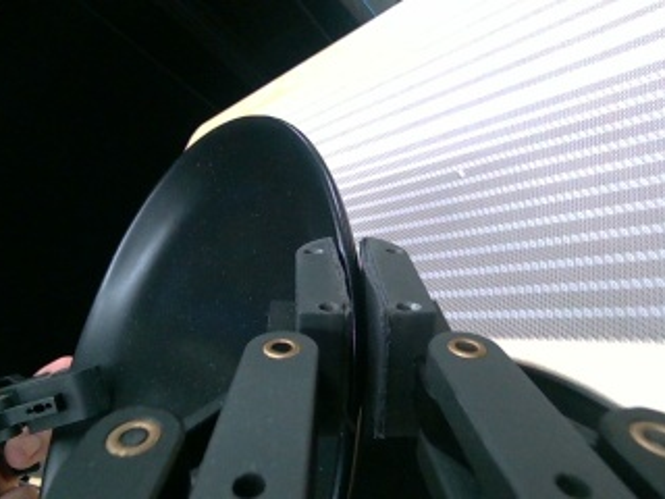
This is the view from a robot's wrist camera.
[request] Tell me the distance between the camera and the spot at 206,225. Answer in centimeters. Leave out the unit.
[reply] 20.4
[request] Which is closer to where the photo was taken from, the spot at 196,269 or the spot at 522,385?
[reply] spot at 522,385
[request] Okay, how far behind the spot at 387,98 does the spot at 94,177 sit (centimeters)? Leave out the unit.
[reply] 84.3
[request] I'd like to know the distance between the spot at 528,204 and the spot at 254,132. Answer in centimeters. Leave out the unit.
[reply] 15.6
